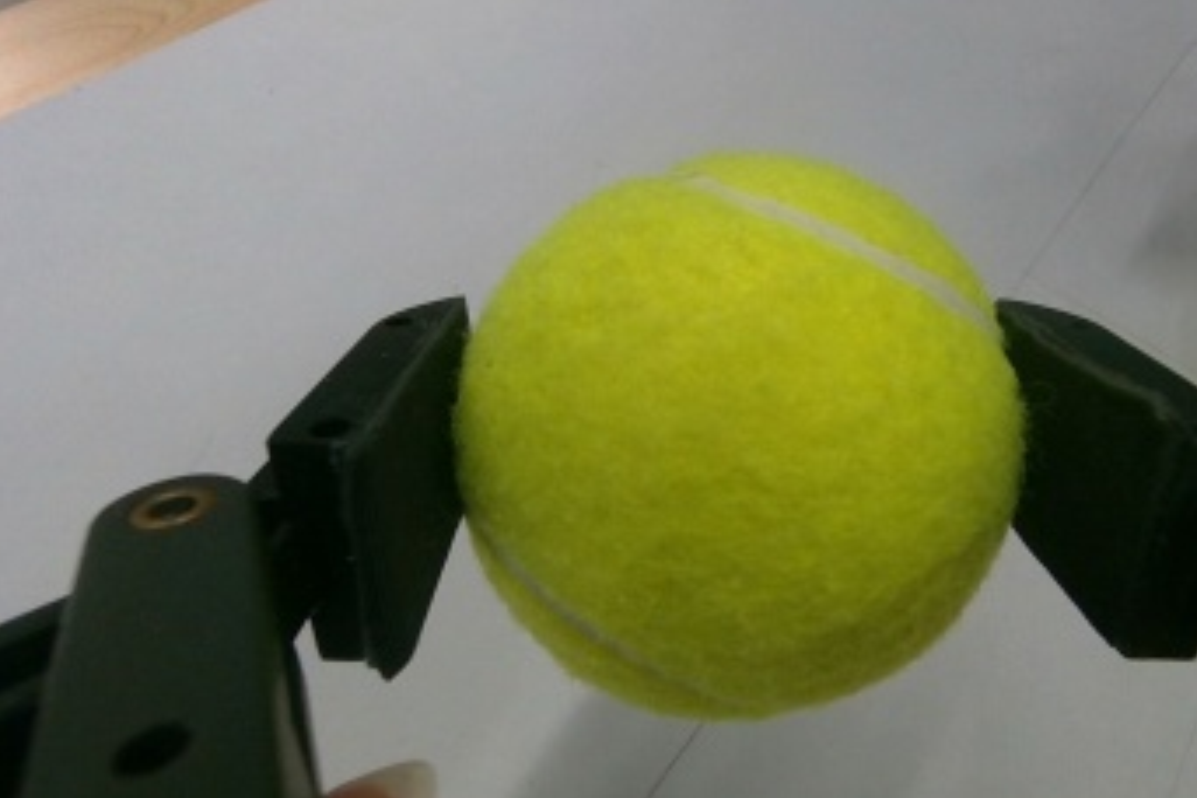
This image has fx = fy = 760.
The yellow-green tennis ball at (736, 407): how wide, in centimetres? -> 6.6 centimetres.
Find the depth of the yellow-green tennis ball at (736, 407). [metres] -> 0.076 metres.
